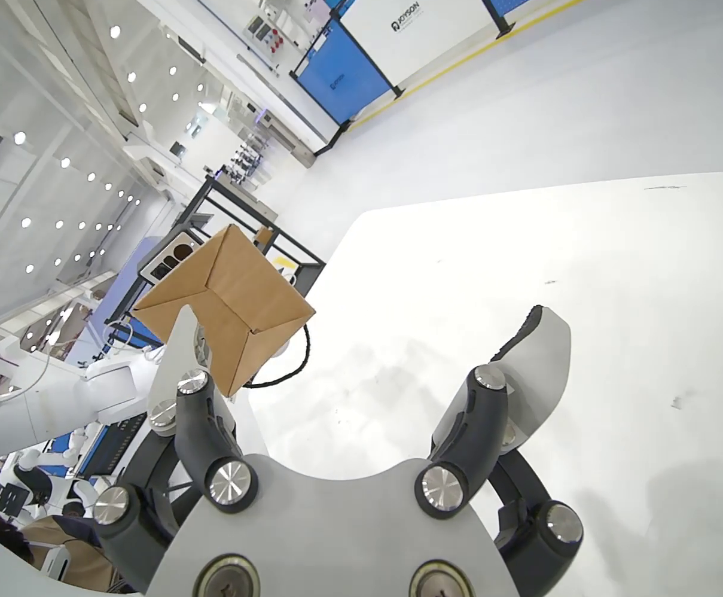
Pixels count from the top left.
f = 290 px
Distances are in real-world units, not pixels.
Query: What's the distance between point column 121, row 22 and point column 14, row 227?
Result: 3.17 m.
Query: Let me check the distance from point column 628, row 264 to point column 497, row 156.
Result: 1.53 m.
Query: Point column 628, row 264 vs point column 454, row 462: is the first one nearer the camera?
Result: No.
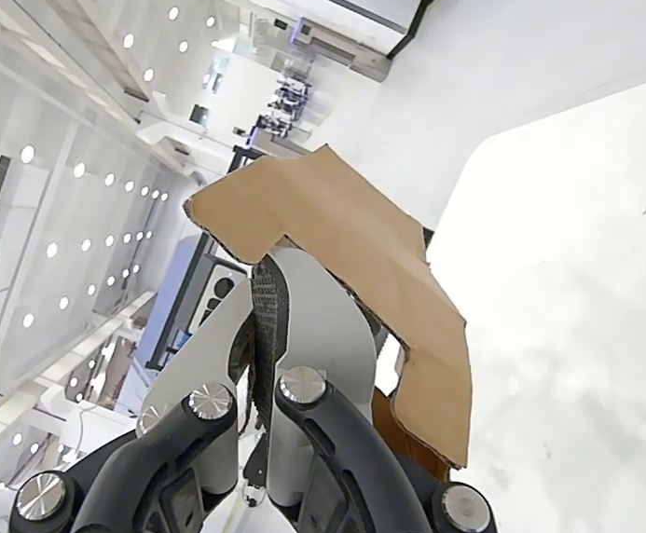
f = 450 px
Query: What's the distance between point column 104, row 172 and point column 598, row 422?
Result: 6.37 m.
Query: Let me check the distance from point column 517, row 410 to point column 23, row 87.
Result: 5.01 m.
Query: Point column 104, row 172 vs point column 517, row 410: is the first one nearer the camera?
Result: No.
